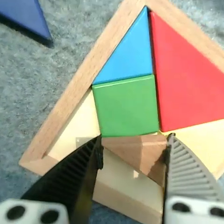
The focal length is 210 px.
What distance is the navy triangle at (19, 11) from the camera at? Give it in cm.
Maybe 10cm.
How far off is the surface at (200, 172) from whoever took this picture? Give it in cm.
Depth: 9cm.
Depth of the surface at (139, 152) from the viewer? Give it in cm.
I'd say 12cm.
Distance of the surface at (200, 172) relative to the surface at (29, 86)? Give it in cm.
Roughly 10cm in a straight line.
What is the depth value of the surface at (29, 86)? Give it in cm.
It's 12cm away.
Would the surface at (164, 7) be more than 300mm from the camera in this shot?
No.
